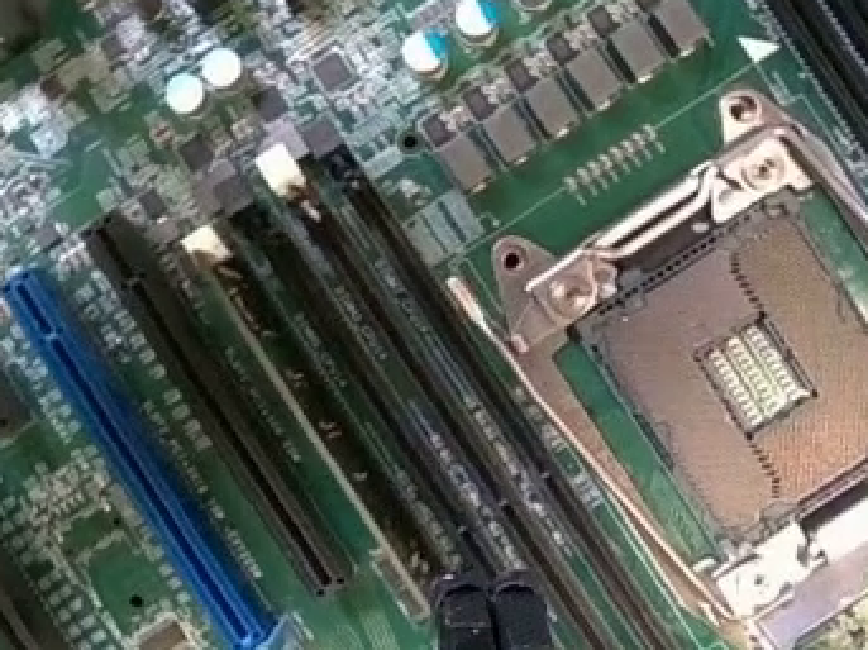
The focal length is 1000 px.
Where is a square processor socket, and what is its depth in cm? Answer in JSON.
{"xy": [773, 398], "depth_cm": 20.5}
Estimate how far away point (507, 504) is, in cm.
20.4
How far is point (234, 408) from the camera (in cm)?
20.2
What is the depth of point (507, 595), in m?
0.149
